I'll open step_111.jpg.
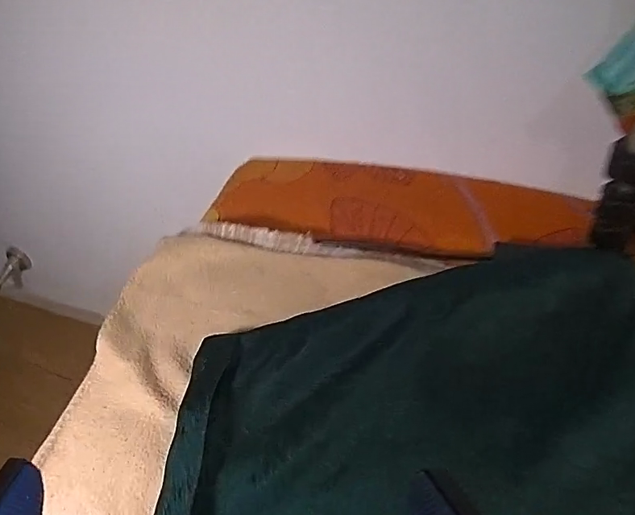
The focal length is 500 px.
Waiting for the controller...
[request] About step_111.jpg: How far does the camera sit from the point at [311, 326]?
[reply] Maybe 0.226 m.
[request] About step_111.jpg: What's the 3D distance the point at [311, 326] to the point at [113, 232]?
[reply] Estimated: 0.369 m.
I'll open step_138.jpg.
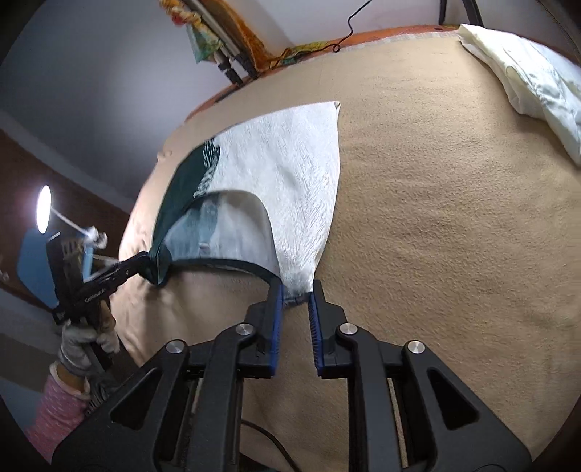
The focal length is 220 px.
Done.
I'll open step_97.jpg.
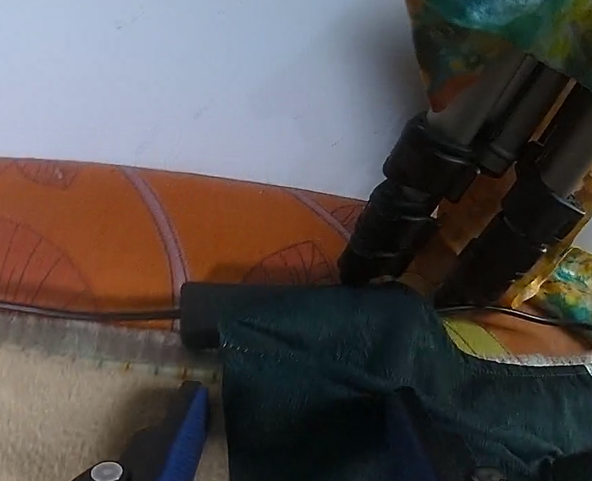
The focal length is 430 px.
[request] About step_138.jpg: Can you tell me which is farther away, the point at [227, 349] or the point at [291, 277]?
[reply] The point at [291, 277], it's more distant.
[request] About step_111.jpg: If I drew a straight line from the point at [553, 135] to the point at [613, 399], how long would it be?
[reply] Best guess: 0.176 m.
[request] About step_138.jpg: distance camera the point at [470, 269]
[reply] 0.115 m, roughly.
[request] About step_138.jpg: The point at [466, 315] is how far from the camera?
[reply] About 0.106 m.
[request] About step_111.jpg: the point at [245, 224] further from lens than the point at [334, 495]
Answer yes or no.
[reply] Yes.
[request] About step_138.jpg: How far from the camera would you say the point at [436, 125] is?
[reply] I'd say 0.161 m.
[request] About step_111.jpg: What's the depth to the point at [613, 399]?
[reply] About 0.180 m from the camera.
